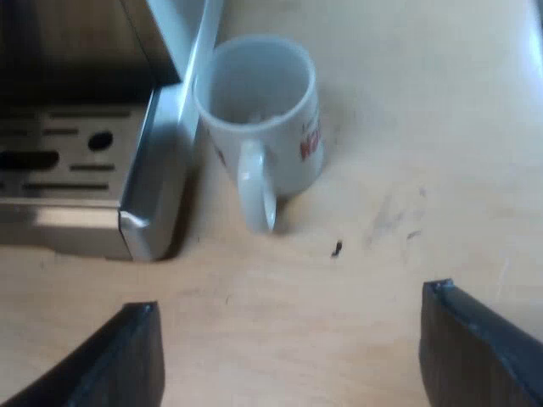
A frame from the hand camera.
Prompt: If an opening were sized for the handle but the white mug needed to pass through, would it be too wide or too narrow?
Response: Too narrow.

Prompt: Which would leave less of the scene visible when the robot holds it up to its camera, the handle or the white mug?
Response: The white mug.

